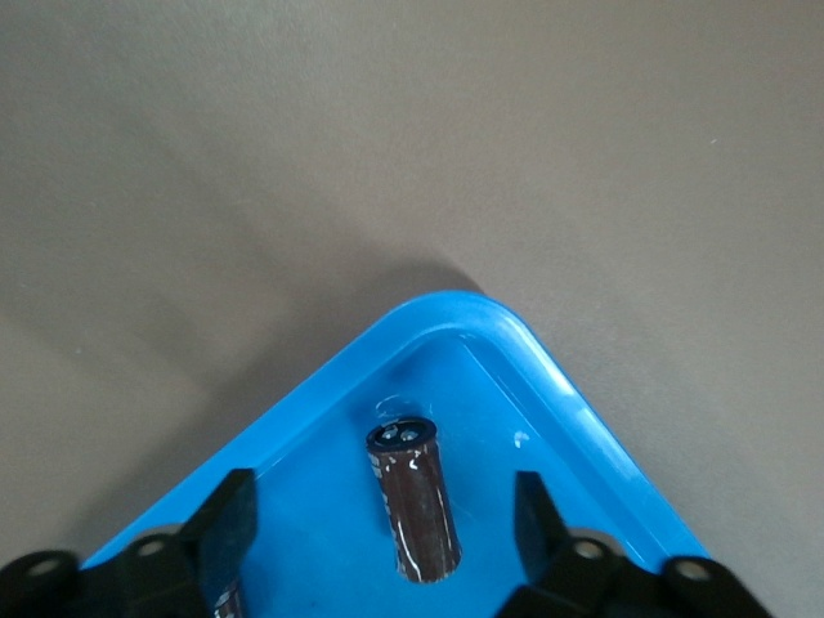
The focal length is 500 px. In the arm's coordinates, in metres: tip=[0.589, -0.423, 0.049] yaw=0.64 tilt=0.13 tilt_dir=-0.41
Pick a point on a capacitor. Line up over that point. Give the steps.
Capacitor: at (415, 501)
Going straight down, the gripper lands at: (384, 467)
Gap right in the picture ~ 0.012 m
Gap up in the picture ~ -0.016 m
Picture right, in the arm's axes = (cos(yaw), sin(yaw)) = (cos(0.64), sin(0.64)) = (0.802, 0.597)
Picture up, in the arm's axes = (-sin(yaw), cos(yaw)) = (-0.597, 0.802)
Move = gap right * picture right + gap up * picture up = 0.012 * (0.802, 0.597) + (-0.016) * (-0.597, 0.802) = (0.019, -0.006) m
Target = tip + move = (0.589, -0.423) + (0.019, -0.006) = (0.608, -0.429) m
Distance to move = sqrt(0.019**2 + (-0.006)**2) = 0.01992 m
Lined up before the move (within 0.02 m)? 0.01992 < 0.02, so yes
